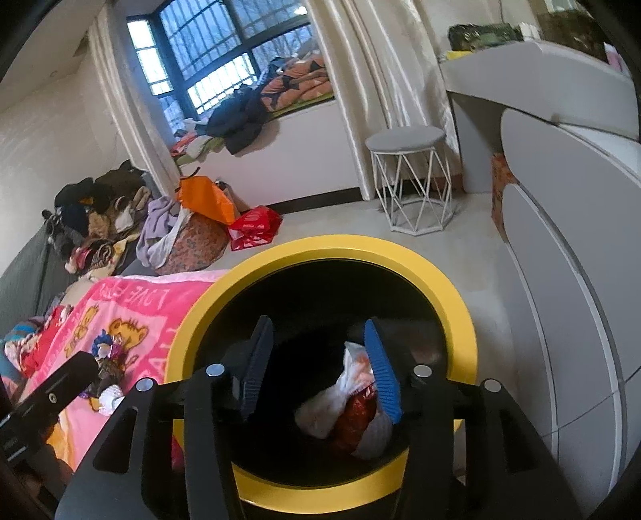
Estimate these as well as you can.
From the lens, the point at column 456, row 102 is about 0.845 m away.
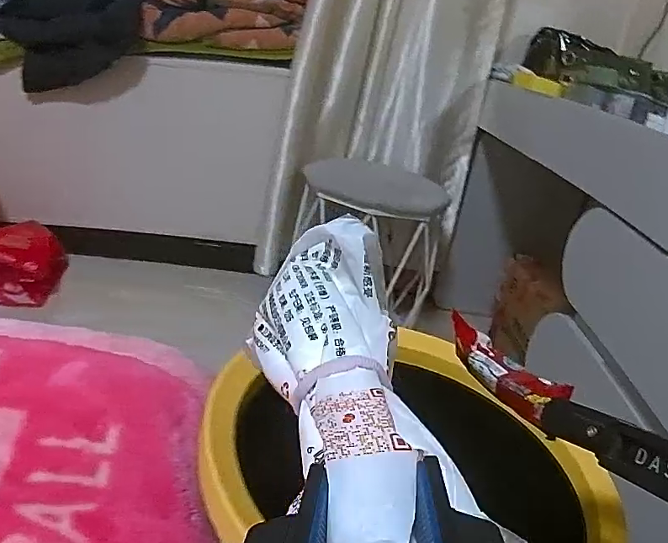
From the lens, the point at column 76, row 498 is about 0.242 m away.
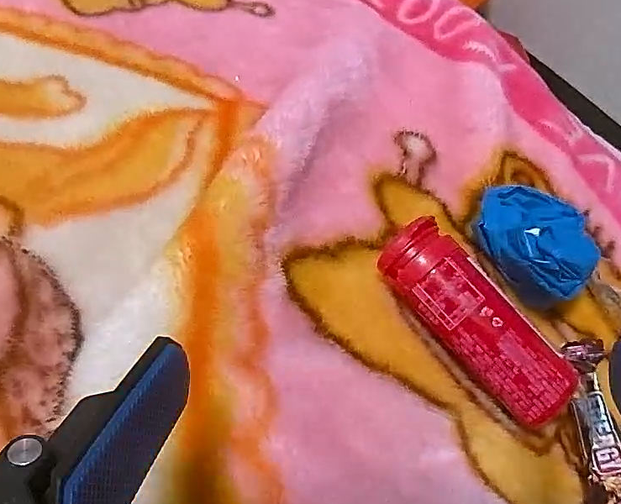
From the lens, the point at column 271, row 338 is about 0.171 m away.
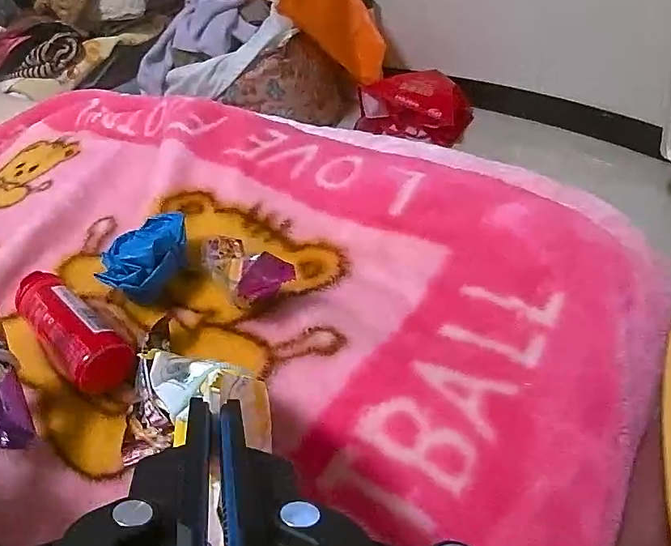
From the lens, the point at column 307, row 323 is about 0.244 m away.
